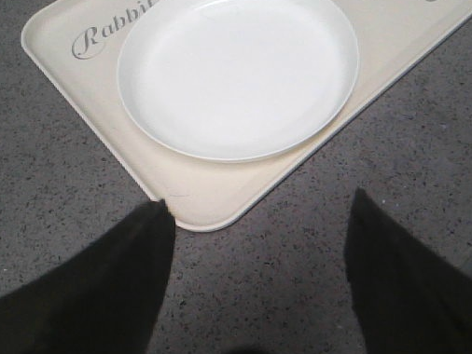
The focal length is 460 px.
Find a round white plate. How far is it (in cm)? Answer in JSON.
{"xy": [239, 65], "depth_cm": 36.5}
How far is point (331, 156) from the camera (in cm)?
31.9
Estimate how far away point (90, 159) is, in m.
0.334
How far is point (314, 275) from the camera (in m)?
0.277
